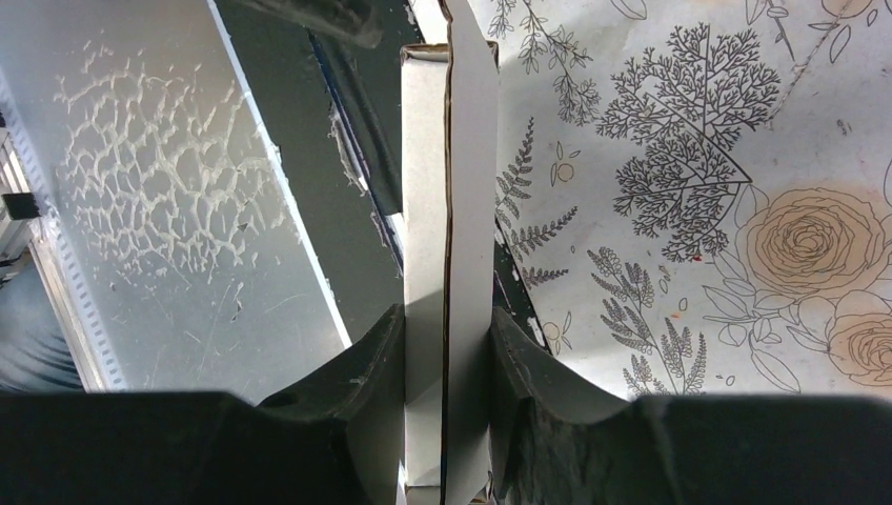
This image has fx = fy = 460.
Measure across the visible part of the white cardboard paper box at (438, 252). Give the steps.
True size ≈ 2.4 cm
Endpoints: (405, 252), (491, 252)
Apparent size = 491 - 405 = 86 px
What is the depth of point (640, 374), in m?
0.196
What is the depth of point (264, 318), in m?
0.322
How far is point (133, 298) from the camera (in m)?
0.424
